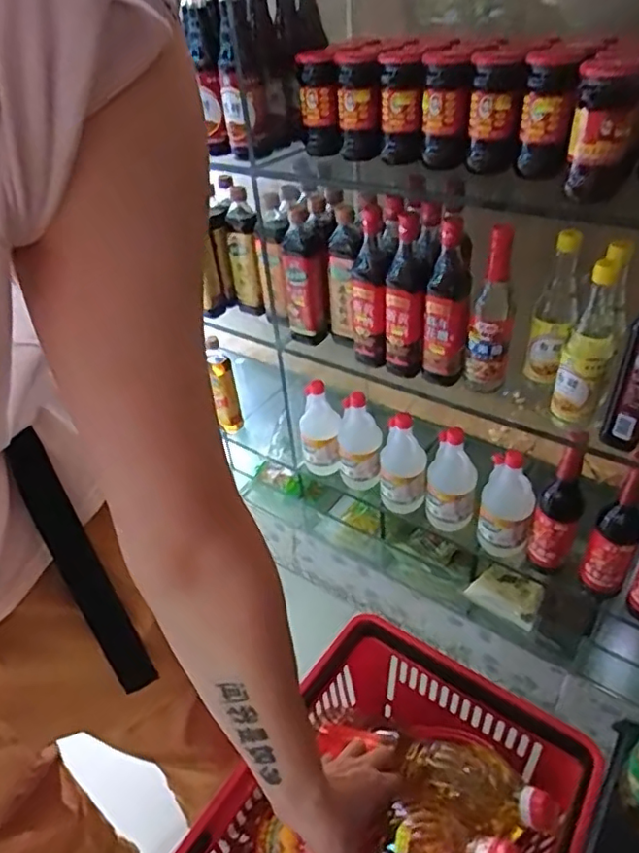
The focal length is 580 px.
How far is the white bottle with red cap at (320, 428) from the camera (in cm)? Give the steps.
Endpoints: (320, 379), (320, 476)
True size ≈ 20.7 cm
Size in pixels = 476 − 379 = 97 px
Distance = focal length × true size / size in pixels = 580 × 20.7 / 97 = 123.8 cm
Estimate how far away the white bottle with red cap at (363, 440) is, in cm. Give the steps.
Endpoints: (359, 391), (359, 491)
True size ≈ 20.7 cm
Size in pixels = 491 − 391 = 100 px
Distance = focal length × true size / size in pixels = 580 × 20.7 / 100 = 120.1 cm
